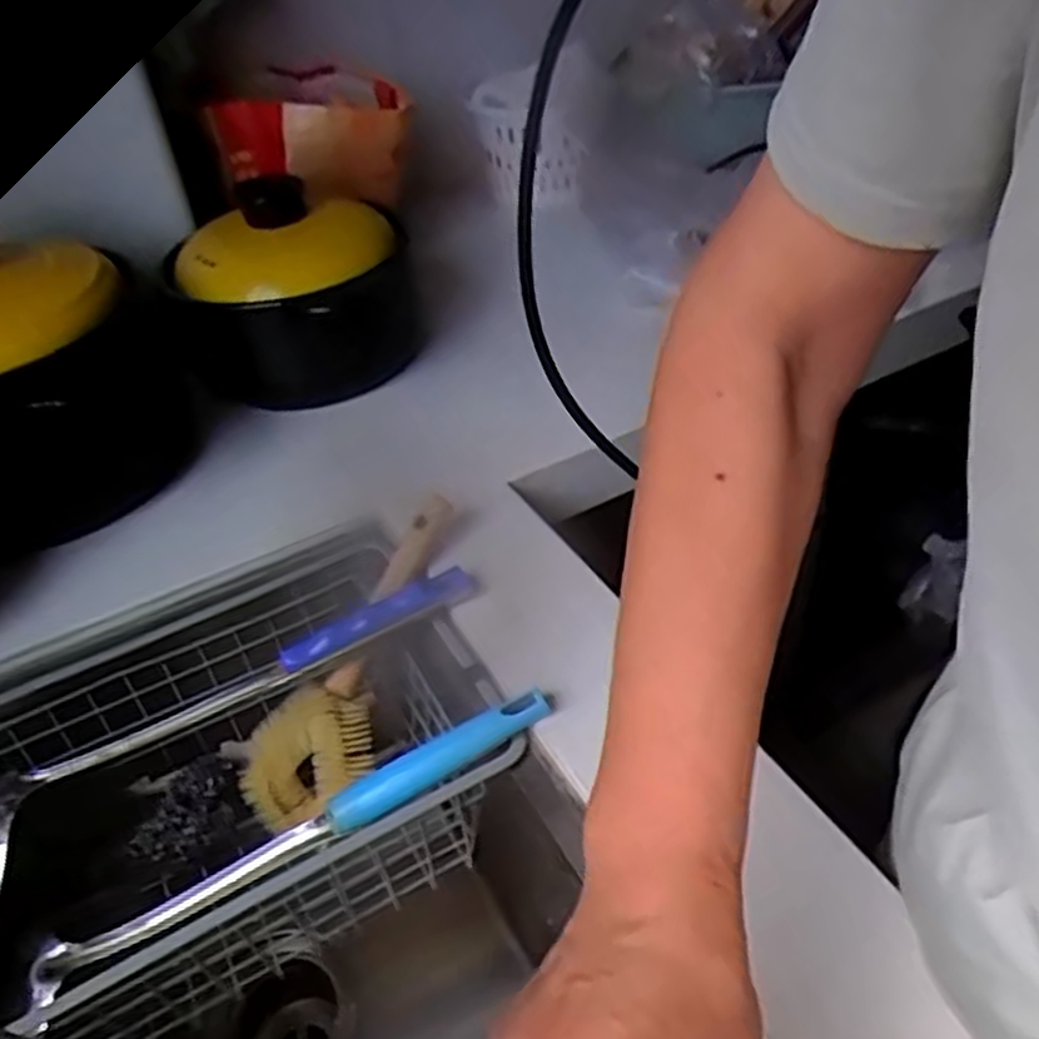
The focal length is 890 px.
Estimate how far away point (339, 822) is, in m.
0.467
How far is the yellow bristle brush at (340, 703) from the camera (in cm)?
57.4
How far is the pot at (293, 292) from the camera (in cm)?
73.0
